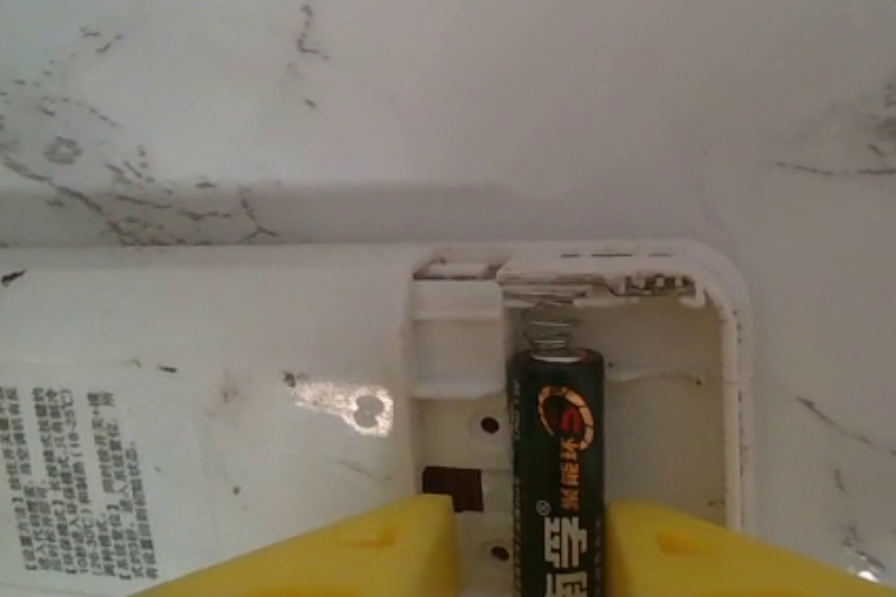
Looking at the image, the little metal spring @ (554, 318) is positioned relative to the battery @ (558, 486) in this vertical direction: up.
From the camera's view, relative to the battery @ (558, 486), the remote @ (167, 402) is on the left.
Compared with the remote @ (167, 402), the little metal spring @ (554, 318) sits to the right in the photo.
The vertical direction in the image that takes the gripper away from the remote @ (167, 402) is down.
